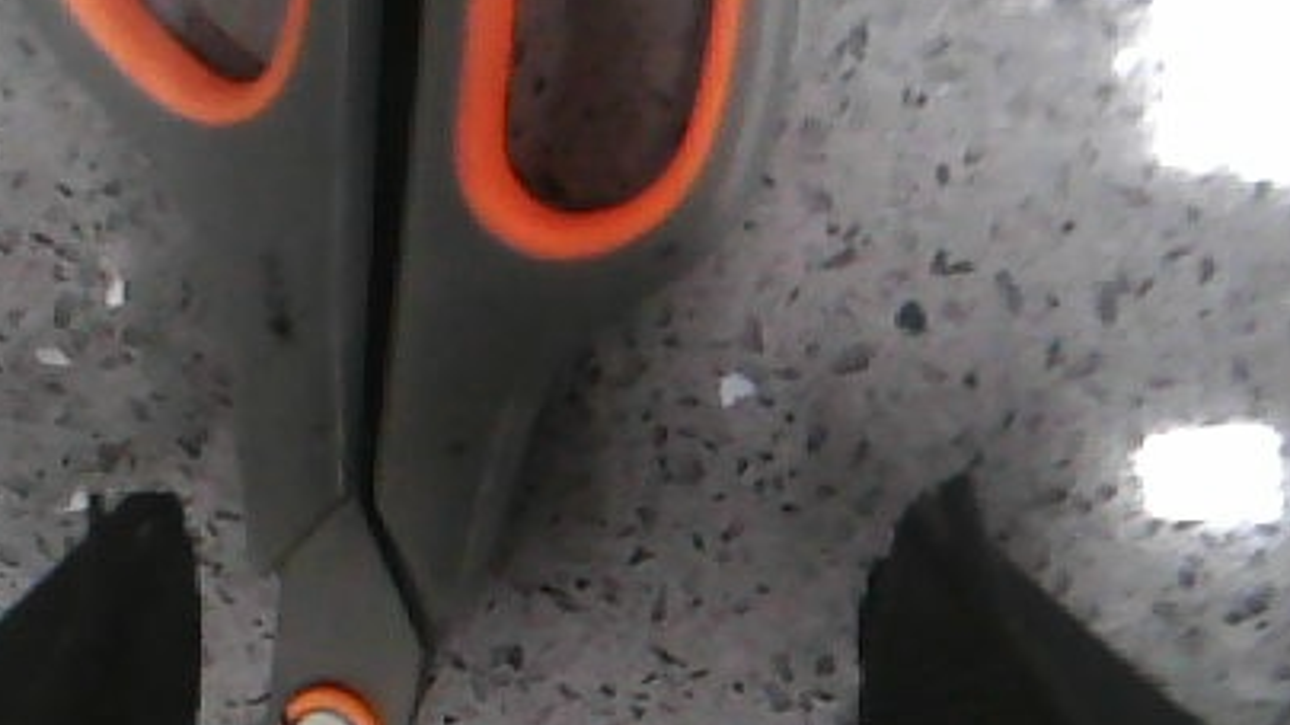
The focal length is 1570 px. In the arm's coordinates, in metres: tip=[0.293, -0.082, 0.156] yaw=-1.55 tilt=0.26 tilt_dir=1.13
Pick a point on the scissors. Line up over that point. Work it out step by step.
Scissors: at (407, 295)
Going straight down, the gripper lands at: (624, 417)
Gap right in the image ≈ -0.020 m
Gap up in the image ≈ 0.013 m
Image right, in the arm's axes = (cos(yaw), sin(yaw)) = (cos(-1.55), sin(-1.55)) = (0.021, -1.000)
Image up, in the arm's axes = (-sin(yaw), cos(yaw)) = (1.000, 0.021)
Move = gap right × image right + gap up × image up = -0.020 × (0.021, -1.000) + 0.013 × (1.000, 0.021) = (0.013, 0.020) m
Target = tip + move = (0.293, -0.082) + (0.013, 0.020) = (0.306, -0.062) m
Length of the move = √(0.013² + 0.020²) = 0.024 m
Lined up before the move (within 0.02 m)? 0.024 ≥ 0.02, so no
